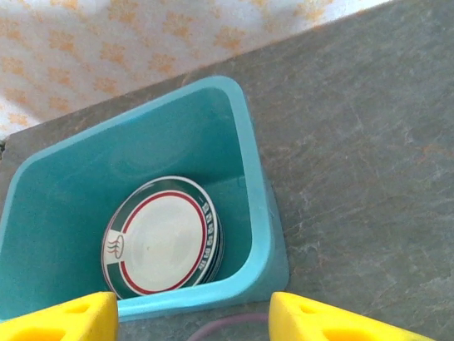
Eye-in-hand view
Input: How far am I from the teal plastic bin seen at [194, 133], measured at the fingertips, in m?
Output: The teal plastic bin seen at [194, 133] lies roughly 0.324 m from the fingertips.
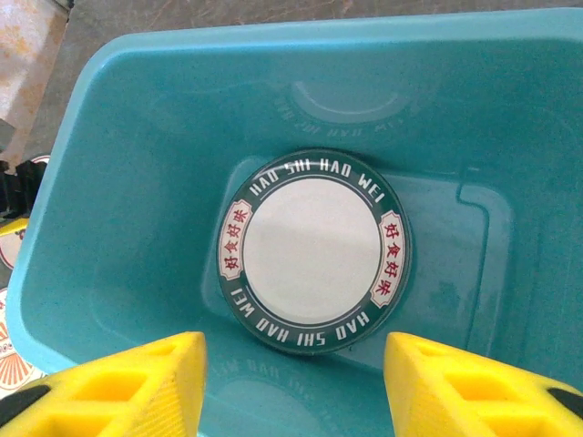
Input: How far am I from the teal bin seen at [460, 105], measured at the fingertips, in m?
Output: The teal bin seen at [460, 105] lies roughly 0.175 m from the fingertips.
